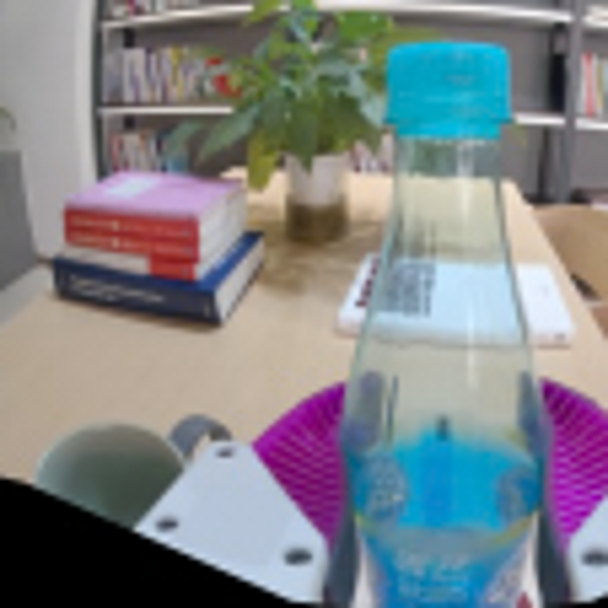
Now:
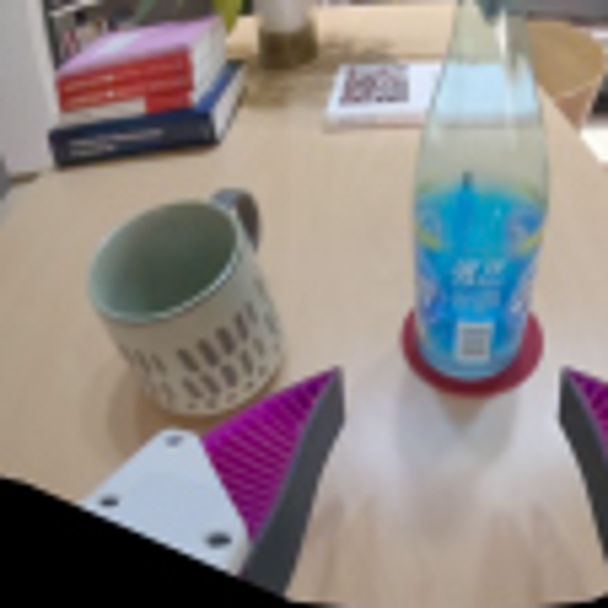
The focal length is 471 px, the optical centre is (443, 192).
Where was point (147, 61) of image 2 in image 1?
[155, 221]
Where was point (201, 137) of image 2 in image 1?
[203, 315]
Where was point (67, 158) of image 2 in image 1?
[67, 290]
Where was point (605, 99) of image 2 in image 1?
out of view
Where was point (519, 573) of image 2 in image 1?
out of view
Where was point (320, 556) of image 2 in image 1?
out of view
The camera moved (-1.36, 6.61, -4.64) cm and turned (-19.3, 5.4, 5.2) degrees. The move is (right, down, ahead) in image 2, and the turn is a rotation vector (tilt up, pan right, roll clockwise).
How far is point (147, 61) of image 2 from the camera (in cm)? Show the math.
In image 1: (155, 221)
Lens distortion: too large to triangulate
Estimated depth ≈ 42.8 cm
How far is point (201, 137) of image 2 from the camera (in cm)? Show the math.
In image 1: (203, 315)
Lens distortion: too large to triangulate
Estimated depth ≈ 47.3 cm
